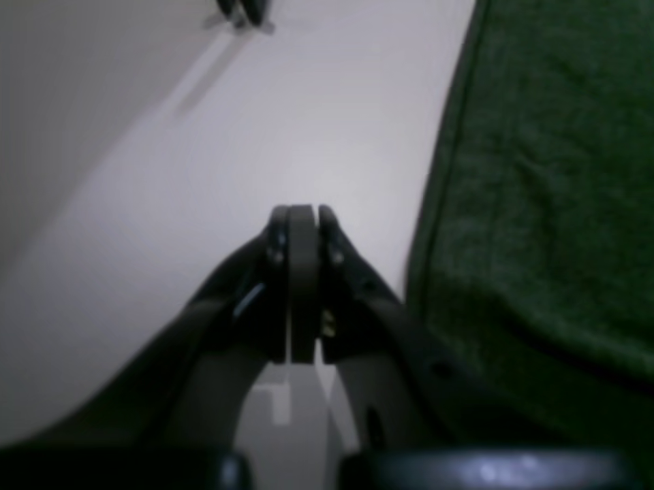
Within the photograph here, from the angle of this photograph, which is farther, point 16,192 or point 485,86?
point 16,192

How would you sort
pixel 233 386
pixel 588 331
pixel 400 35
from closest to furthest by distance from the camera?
1. pixel 233 386
2. pixel 588 331
3. pixel 400 35

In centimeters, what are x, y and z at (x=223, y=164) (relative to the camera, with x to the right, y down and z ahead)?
(-5.5, -4.3, 19.4)

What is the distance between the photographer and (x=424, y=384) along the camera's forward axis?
2.31 inches

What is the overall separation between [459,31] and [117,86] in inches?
8.20

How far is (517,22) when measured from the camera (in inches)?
6.75

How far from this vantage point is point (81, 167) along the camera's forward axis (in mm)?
224

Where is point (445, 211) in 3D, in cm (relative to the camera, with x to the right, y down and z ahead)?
(4.8, -1.3, 15.6)

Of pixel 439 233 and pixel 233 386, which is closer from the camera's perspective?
pixel 233 386

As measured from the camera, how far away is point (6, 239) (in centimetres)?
22.6

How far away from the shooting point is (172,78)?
0.22 meters

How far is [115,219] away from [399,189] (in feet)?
0.52

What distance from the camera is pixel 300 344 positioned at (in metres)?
0.10

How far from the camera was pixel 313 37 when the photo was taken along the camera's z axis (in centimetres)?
20.1

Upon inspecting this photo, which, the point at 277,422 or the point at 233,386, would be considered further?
the point at 277,422

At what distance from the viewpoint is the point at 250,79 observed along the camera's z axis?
0.674 feet

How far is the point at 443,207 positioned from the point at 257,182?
8.9 cm

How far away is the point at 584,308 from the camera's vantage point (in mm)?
137

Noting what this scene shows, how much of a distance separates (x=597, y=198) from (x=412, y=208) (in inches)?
2.63

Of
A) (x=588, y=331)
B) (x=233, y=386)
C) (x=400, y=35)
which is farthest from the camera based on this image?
(x=400, y=35)

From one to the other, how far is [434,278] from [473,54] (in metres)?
0.10

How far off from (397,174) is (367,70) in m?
0.06

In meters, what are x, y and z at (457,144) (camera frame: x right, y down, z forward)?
(0.055, -0.043, 0.163)
